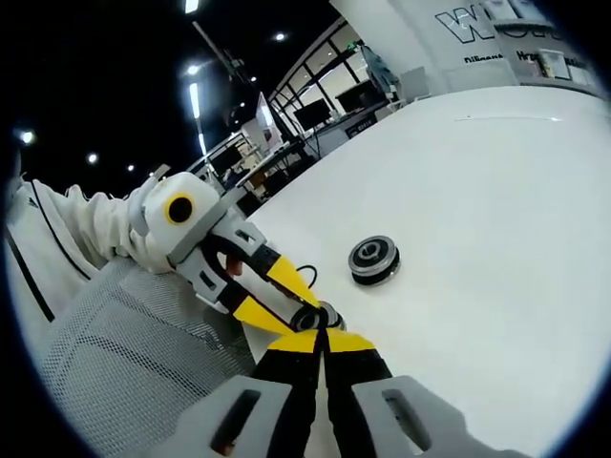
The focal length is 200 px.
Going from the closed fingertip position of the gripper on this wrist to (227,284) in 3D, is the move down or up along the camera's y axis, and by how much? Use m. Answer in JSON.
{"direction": "up", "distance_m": 0.020}

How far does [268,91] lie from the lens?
418.1 centimetres

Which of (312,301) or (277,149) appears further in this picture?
(277,149)

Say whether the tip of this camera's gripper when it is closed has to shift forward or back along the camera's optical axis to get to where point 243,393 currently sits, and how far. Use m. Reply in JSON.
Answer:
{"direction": "back", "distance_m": 0.079}

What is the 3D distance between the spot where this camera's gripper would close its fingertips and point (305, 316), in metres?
0.023

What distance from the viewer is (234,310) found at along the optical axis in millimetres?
139

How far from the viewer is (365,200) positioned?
0.275m

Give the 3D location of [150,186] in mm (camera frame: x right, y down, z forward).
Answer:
(-165, -48, 149)

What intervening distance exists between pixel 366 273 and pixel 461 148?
26.3cm

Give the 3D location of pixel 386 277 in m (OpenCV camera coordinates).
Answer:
(0.056, 0.034, 0.150)

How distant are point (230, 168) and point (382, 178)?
390.2 cm

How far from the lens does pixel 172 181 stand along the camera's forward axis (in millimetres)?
144

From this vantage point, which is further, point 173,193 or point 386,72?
point 386,72

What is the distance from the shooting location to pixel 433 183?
211 mm

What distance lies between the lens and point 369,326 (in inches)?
5.01

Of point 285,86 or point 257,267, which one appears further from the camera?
point 285,86

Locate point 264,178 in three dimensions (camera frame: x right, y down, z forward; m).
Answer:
(-0.948, -1.060, 3.672)

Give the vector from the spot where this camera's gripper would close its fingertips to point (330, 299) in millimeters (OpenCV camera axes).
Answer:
(10, -5, 44)

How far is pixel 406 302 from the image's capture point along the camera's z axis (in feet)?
0.410

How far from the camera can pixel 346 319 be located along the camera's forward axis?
0.144 metres

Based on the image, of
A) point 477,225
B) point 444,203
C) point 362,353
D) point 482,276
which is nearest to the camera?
point 362,353

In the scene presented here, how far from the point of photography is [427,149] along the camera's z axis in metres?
0.295

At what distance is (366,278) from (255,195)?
13.104 ft

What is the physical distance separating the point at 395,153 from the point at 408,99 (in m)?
2.231

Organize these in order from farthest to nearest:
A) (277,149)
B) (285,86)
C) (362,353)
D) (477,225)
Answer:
1. (285,86)
2. (277,149)
3. (477,225)
4. (362,353)

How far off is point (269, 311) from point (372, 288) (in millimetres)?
82
